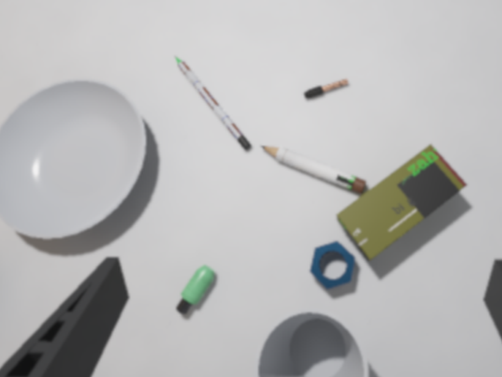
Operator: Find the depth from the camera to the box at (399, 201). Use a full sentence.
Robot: Relative to the camera, the box at (399, 201) sits at a depth of 35.1 cm.
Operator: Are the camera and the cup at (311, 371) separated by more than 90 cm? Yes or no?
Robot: no
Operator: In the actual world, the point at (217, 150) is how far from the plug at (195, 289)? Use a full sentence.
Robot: The distance from the point at (217, 150) to the plug at (195, 289) is 14.1 cm.
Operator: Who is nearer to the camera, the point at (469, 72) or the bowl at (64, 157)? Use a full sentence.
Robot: When the point at (469, 72) and the bowl at (64, 157) are compared by distance to the camera, the closer is the point at (469, 72).
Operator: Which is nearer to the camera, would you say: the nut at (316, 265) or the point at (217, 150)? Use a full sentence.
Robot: Looking at the nut at (316, 265) and the point at (217, 150), the camera sits closer to the nut at (316, 265).
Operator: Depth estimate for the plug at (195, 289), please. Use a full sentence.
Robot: The photo places the plug at (195, 289) at a depth of 39.9 cm.
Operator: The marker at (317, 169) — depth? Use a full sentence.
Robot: In camera coordinates, the marker at (317, 169) has a depth of 39.9 cm.
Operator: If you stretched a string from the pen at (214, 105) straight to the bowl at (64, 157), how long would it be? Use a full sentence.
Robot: A straight line from the pen at (214, 105) to the bowl at (64, 157) would be 17.5 cm long.
